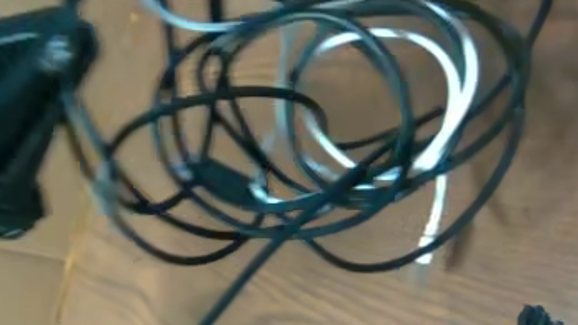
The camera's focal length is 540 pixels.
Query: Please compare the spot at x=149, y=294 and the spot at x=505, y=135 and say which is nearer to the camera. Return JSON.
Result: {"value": "spot at x=505, y=135"}
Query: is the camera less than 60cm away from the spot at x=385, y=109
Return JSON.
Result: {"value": true}
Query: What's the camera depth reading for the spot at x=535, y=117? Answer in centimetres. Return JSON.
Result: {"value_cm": 29.3}
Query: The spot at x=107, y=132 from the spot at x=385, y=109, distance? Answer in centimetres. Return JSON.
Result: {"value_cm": 68.3}
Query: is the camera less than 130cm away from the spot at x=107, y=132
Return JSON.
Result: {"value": true}
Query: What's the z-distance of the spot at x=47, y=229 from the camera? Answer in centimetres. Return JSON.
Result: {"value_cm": 91.0}
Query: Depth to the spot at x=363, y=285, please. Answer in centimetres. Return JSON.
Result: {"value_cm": 35.6}
